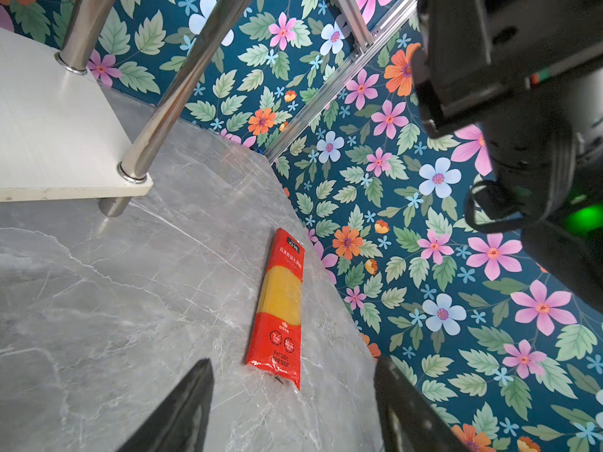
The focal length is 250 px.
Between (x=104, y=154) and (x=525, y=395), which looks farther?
(x=525, y=395)

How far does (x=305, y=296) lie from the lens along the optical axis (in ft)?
1.75

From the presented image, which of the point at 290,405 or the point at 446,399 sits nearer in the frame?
the point at 290,405

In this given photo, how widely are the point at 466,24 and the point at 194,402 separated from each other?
0.15 m

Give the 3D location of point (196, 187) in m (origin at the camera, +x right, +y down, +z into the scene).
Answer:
(-0.194, -0.066, 0.461)

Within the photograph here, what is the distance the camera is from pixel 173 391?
0.229 feet

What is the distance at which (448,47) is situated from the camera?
4.07 inches

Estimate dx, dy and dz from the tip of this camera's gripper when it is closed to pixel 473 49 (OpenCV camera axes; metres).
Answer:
(0.070, -0.117, 0.007)

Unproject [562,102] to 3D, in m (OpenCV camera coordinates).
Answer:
(0.113, -0.050, 0.112)

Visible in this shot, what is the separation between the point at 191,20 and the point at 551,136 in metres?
0.55

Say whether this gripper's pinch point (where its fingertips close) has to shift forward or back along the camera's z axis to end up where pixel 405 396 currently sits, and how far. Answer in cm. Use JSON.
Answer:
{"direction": "back", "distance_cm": 1.8}

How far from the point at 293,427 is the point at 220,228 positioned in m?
0.31

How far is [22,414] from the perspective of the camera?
0.577 feet

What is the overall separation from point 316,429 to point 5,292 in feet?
1.26

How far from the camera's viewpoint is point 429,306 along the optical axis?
1.996 ft

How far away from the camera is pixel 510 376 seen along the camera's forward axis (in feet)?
1.72

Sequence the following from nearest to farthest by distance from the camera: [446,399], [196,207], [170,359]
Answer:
[170,359]
[196,207]
[446,399]

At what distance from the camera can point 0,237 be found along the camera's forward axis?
0.22 m

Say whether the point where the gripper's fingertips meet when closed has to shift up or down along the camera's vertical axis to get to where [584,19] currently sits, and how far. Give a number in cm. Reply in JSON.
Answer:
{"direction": "up", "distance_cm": 11.7}

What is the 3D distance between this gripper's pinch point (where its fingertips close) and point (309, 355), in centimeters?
38.0

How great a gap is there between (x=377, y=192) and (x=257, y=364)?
50.3 cm

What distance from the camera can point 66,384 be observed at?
20.2 cm

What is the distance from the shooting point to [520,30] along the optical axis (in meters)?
0.09

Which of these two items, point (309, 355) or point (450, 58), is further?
point (309, 355)

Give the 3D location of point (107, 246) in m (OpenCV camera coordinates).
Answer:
(-0.224, 0.023, 0.286)

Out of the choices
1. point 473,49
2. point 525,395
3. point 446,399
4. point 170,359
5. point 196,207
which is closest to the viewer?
point 473,49

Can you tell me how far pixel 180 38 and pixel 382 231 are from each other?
59.1 cm
